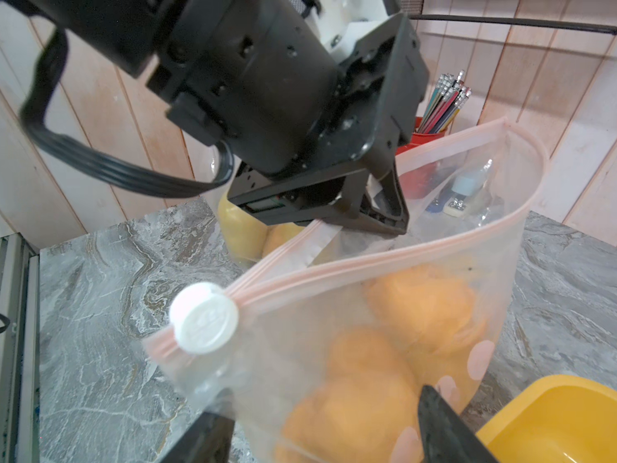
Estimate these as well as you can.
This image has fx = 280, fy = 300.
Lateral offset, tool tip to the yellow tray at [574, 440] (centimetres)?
Maybe 19.4 cm to the right.

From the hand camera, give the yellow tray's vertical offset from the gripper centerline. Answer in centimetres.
Around 13.9 cm down, I think.

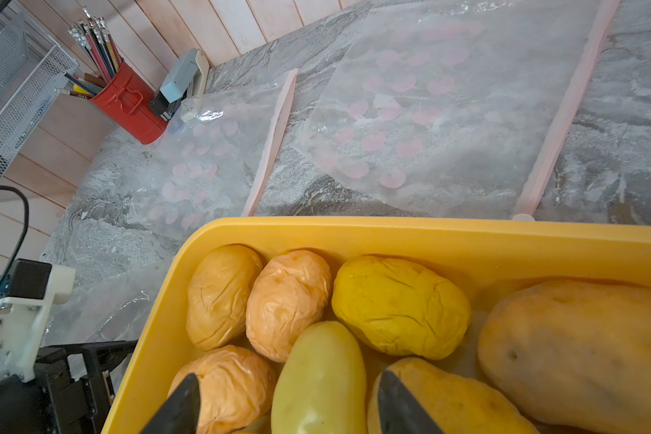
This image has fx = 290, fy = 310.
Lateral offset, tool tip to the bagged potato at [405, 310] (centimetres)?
Maybe 6.9 cm to the right.

